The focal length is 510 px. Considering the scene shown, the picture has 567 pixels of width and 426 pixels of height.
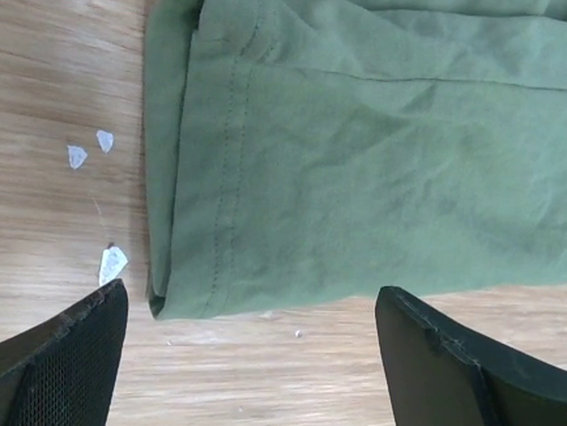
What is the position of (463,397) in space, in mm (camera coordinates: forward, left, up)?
(88, -31, -32)

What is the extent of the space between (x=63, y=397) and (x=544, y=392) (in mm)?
83

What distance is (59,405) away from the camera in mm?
94

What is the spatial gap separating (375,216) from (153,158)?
4.05 inches

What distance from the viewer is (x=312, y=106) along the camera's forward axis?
196mm

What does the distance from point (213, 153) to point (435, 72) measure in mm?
103

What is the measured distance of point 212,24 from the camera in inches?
6.51

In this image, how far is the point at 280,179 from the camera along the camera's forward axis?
0.199 meters

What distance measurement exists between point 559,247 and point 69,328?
280 millimetres

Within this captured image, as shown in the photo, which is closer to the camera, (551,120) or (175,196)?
(175,196)

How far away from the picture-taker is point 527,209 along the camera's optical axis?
0.902 ft

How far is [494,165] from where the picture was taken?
9.97 inches

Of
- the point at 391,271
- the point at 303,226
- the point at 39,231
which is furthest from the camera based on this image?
the point at 391,271

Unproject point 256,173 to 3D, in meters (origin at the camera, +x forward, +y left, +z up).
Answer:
(0.193, 0.010, 0.015)

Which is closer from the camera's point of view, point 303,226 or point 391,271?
point 303,226

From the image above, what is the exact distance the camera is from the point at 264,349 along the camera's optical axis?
0.739ft

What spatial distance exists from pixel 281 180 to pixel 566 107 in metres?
0.160

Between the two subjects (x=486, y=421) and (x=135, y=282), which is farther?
(x=135, y=282)

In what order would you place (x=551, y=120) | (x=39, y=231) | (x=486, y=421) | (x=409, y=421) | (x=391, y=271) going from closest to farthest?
(x=486, y=421), (x=409, y=421), (x=39, y=231), (x=391, y=271), (x=551, y=120)

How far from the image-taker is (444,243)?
0.835 feet

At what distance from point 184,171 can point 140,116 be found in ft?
0.077

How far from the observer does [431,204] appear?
243 mm

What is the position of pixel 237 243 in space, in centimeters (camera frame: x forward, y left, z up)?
(18.8, 1.7, -1.1)
